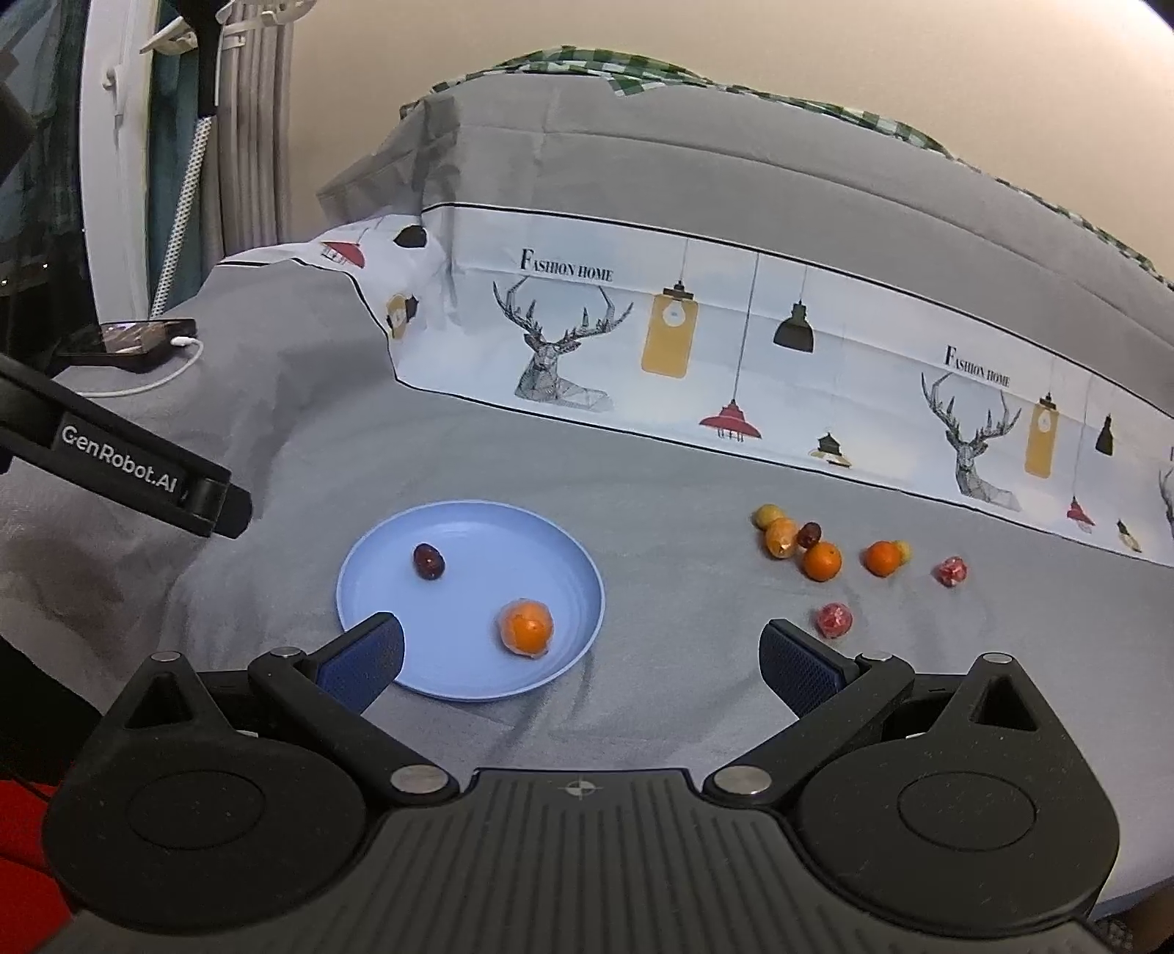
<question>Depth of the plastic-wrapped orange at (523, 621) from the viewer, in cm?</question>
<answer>around 36.8 cm</answer>
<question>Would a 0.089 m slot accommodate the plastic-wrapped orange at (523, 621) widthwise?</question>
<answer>yes</answer>
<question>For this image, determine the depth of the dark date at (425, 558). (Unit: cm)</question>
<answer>around 41.6 cm</answer>
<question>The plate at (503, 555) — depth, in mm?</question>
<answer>around 453 mm</answer>
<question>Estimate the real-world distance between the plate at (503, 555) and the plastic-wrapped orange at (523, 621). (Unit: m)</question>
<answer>around 0.096 m</answer>
